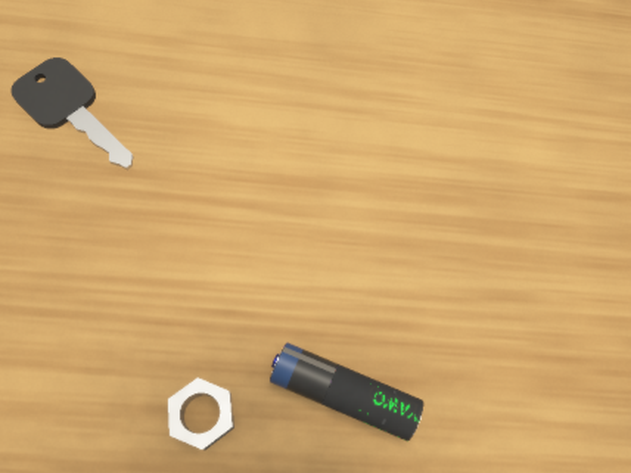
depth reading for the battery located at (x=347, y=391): 190mm
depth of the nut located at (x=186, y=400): 192mm
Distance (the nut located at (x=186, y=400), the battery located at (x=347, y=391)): 52mm
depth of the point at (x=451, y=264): 222mm
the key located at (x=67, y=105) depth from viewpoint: 232mm
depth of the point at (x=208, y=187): 227mm
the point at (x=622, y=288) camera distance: 223mm
